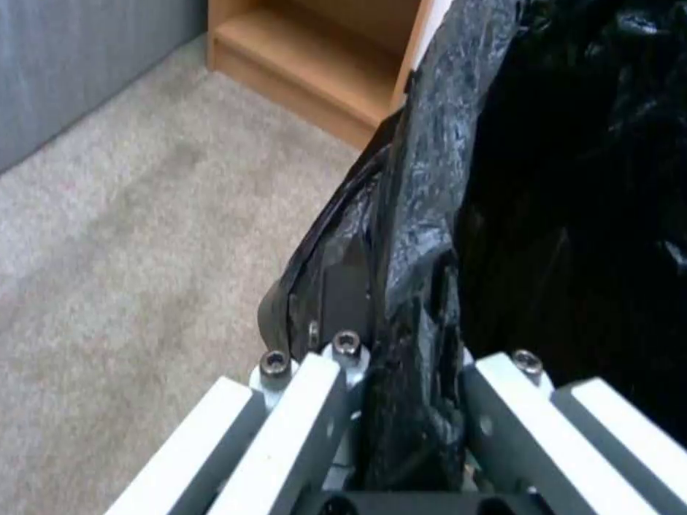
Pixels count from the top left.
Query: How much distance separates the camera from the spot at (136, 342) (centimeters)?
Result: Relative to the camera, the spot at (136, 342) sits at a depth of 39.2 centimetres.
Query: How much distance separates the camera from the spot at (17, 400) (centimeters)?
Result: Relative to the camera, the spot at (17, 400) sits at a depth of 33.1 centimetres.
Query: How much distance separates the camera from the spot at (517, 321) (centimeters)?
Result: Relative to the camera, the spot at (517, 321) sits at a depth of 22.2 centimetres.
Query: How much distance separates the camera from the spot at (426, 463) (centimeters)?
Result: Relative to the camera, the spot at (426, 463) sits at a depth of 8.6 centimetres.
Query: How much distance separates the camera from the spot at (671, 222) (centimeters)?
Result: Relative to the camera, the spot at (671, 222) sits at a depth of 18.4 centimetres.
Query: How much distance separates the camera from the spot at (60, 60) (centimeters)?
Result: Relative to the camera, the spot at (60, 60) sits at a depth of 47.7 centimetres.
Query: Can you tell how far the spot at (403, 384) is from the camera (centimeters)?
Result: The z-distance from the camera to the spot at (403, 384) is 8.8 centimetres.
